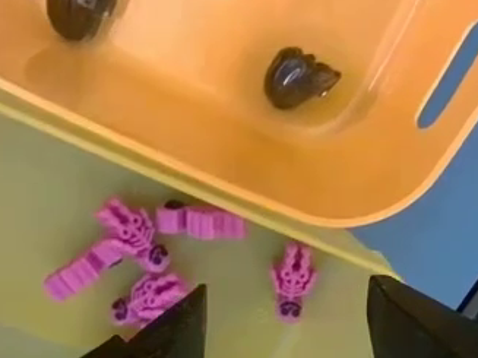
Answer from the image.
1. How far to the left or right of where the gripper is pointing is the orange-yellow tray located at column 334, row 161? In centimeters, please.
That's 2.5 cm to the right.
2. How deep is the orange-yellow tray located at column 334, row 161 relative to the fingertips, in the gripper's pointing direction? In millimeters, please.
Around 64 mm forward.
